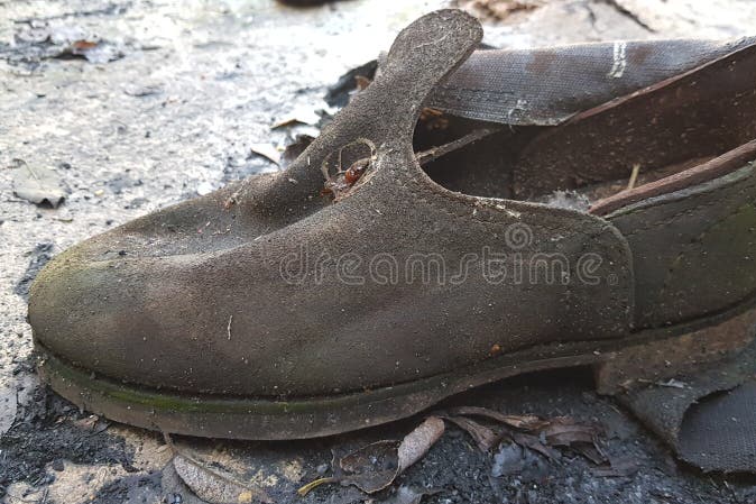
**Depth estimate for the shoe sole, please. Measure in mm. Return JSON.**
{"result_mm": 315}

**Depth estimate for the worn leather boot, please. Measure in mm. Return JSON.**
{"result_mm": 308}

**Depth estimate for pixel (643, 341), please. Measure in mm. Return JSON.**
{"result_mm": 333}

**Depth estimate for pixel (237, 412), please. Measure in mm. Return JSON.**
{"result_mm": 307}

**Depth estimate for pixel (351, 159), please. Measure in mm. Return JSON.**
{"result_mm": 325}

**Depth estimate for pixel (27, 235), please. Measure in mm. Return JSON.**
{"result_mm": 414}

